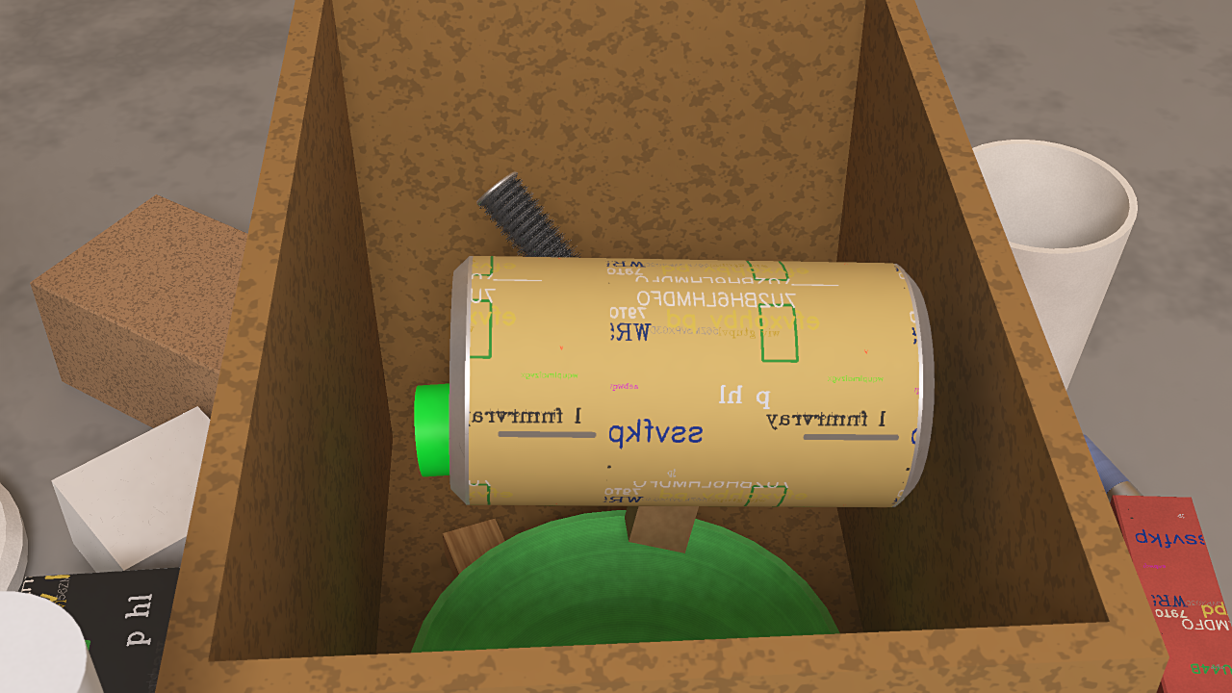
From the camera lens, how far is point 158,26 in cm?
92.9

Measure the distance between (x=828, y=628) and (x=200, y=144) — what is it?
0.465 meters

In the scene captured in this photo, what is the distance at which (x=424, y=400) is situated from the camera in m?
0.504

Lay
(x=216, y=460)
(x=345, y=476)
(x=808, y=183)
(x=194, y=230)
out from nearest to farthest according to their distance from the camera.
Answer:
1. (x=216, y=460)
2. (x=345, y=476)
3. (x=808, y=183)
4. (x=194, y=230)

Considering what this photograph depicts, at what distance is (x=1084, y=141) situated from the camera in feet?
2.740

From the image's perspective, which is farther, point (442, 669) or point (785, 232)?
point (785, 232)

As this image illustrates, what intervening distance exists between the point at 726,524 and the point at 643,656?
0.319 meters

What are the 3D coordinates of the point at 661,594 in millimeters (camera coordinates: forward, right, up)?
(582, 17, -92)

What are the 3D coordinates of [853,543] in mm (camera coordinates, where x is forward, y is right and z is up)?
(603, 91, -75)

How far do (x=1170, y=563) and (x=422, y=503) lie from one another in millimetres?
287

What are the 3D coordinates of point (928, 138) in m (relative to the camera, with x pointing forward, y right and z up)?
(0.458, 0.091, 0.061)

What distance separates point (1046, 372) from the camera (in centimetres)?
37.5

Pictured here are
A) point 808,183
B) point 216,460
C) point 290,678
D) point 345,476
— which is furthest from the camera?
point 808,183

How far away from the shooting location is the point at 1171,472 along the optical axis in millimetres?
654

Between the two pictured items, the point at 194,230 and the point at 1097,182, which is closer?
the point at 1097,182

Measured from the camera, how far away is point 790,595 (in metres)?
0.557

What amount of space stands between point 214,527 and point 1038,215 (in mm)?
416

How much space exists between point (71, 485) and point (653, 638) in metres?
0.229

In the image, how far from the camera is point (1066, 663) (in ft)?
1.025

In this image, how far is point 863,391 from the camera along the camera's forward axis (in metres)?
0.393

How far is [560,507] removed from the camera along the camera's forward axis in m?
0.637

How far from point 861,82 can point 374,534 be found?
0.801 ft
